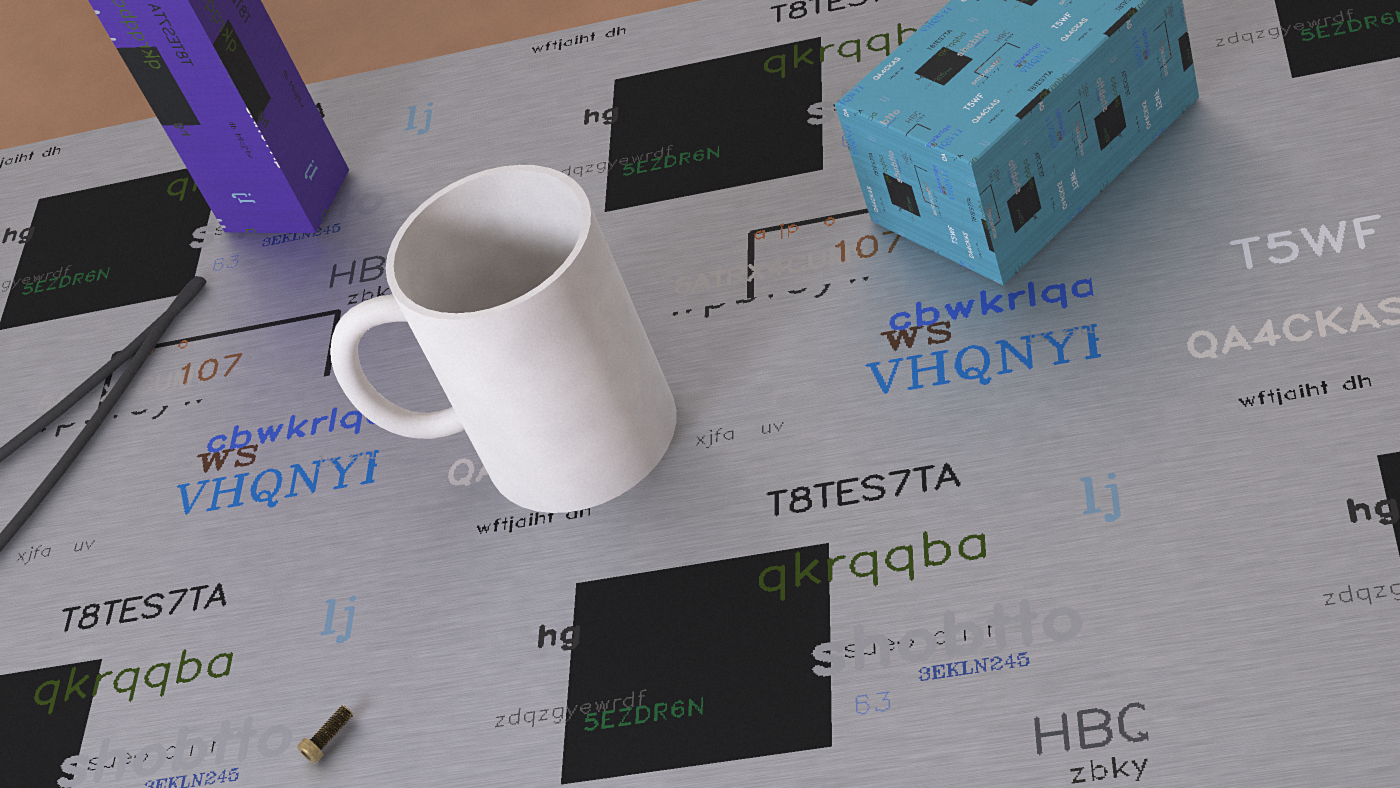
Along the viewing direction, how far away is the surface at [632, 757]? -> about 80.0 centimeters
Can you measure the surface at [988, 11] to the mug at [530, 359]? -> about 23.2 centimeters
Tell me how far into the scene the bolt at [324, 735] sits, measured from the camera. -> about 83.6 centimeters
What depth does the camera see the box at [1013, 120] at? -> about 86.4 centimeters
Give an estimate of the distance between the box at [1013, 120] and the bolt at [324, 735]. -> about 33.1 centimeters
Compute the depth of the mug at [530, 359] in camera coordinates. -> about 82.6 centimeters
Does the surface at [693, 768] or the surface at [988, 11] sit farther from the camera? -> the surface at [988, 11]
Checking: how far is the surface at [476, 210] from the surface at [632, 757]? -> about 21.1 centimeters
